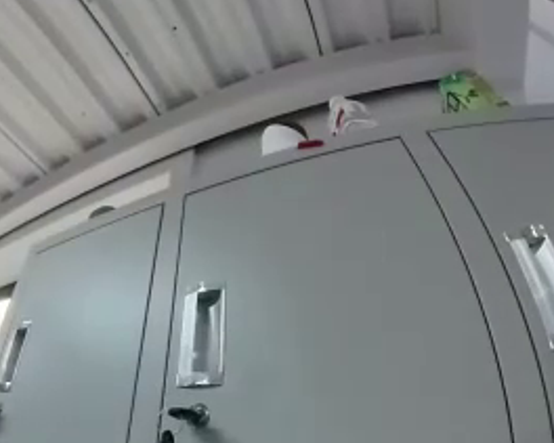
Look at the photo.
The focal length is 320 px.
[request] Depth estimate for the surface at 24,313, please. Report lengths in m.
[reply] 0.346
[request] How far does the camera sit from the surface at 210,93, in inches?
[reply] 55.5
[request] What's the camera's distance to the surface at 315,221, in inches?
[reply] 12.9
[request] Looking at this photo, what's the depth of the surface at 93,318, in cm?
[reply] 30.9
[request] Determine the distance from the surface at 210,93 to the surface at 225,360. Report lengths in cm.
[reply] 136.2
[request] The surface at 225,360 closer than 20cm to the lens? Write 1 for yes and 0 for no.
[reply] 0
